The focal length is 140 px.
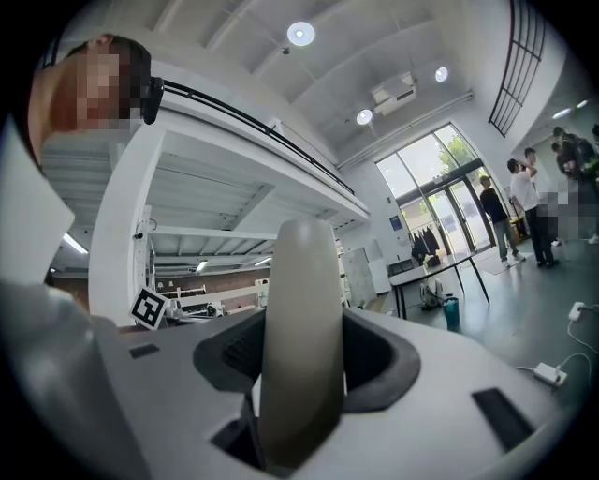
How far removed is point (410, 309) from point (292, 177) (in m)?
2.94

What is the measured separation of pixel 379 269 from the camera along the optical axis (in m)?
4.10

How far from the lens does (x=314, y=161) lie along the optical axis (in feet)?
10.66

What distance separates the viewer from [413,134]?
3.61 meters

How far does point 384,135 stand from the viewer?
3933mm

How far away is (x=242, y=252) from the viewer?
1566 millimetres

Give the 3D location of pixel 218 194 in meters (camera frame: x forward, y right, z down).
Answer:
(1.901, -1.322, -0.666)

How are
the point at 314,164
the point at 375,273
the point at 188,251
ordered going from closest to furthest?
the point at 188,251
the point at 314,164
the point at 375,273

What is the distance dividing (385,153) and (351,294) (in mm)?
5370

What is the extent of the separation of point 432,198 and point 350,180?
3.05 m

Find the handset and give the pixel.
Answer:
[300,318]

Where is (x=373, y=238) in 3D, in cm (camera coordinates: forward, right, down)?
(453.2, 235.8, 1.7)

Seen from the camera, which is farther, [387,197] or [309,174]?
[387,197]

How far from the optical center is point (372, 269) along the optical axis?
166.85 inches

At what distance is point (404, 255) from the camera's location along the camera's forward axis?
3852 mm

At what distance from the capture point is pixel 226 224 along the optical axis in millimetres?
2747

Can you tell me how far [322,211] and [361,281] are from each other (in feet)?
8.80

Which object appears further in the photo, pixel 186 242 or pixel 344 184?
pixel 344 184
